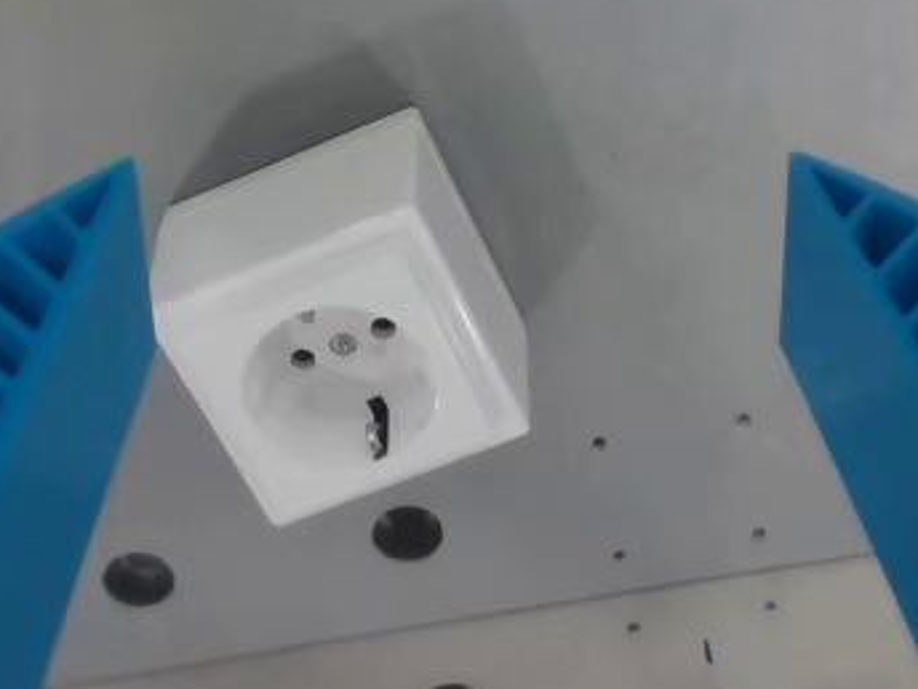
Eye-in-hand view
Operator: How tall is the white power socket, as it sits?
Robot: It stands 5.0 cm high.
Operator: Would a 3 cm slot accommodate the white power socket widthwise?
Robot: No
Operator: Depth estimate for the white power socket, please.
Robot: I'd say 33.6 cm.
